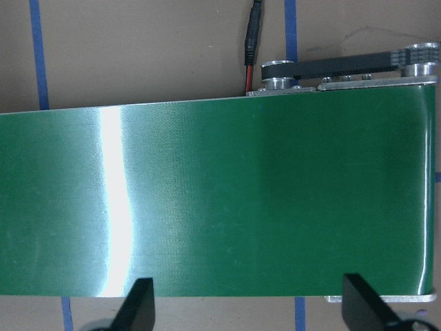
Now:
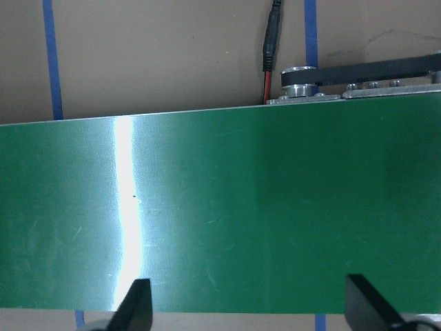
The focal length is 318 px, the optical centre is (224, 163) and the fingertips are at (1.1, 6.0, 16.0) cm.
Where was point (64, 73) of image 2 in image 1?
[50, 65]
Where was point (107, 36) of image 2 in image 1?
[93, 29]
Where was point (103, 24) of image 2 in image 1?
[89, 18]
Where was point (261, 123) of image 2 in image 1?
[245, 113]
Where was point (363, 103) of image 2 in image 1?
[336, 95]
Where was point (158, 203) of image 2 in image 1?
[148, 194]
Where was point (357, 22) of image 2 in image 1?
[334, 19]
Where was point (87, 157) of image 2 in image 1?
[73, 147]
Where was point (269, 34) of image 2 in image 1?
[251, 29]
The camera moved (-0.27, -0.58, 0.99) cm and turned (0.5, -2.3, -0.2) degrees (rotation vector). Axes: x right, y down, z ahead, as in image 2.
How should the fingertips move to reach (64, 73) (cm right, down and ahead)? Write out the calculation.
Match in image 1: (50, 65)
Lens distortion: small
With the camera's turn undone = (50, 65) rotated by (-0.5, 2.3, 0.2) degrees = (67, 69)
Parallax in y = 69 - 73 = -4 px, too small to triangulate
Depth ≈ 30.5 cm
Right of the camera = (x - centre x) * depth / focal length = (64 - 224) * 30.5 / 318 = -15.3 cm
Down from the camera = (y - centre y) * depth / focal length = (73 - 163) * 30.5 / 318 = -8.6 cm
Offset = (right, down, depth) - fingertips = (-15.3, -8.6, 30.5) - (1.1, 6.0, 16.0) = (-16.4, -14.6, 14.5) cm
If I closed now, would that point be between the fingertips? no
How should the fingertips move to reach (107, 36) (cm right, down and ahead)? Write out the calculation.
Match in image 1: (93, 29)
Lens distortion: small
With the camera's turn undone = (93, 29) rotated by (-0.5, 2.3, 0.2) degrees = (109, 34)
Parallax in x = 109 - 107 = 2 px, too small to triangulate
Depth ≈ 29.5 cm
Right of the camera = (x - centre x) * depth / focal length = (107 - 224) * 29.5 / 318 = -10.9 cm
Down from the camera = (y - centre y) * depth / focal length = (36 - 163) * 29.5 / 318 = -11.8 cm
Offset = (right, down, depth) - fingertips = (-10.9, -11.8, 29.5) - (1.1, 6.0, 16.0) = (-12.0, -17.8, 13.5) cm
If I closed now, would that point be between the fingertips? no
